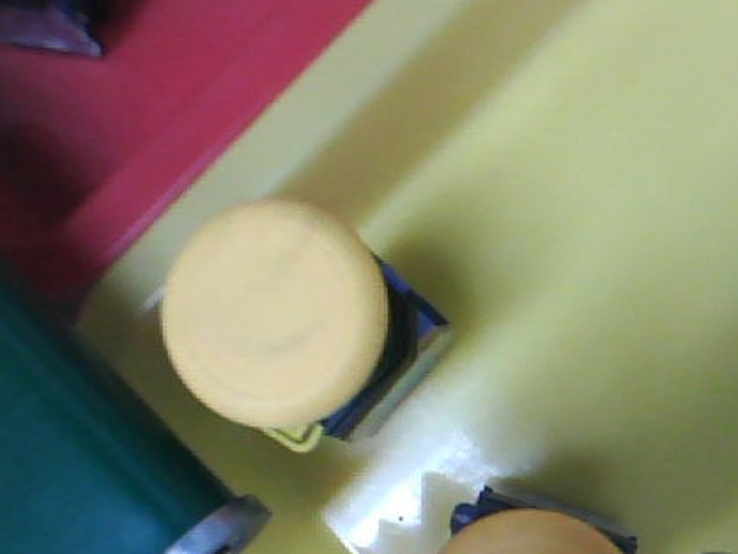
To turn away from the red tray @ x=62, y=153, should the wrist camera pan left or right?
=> right
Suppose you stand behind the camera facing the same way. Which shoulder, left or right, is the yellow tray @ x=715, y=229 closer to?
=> right
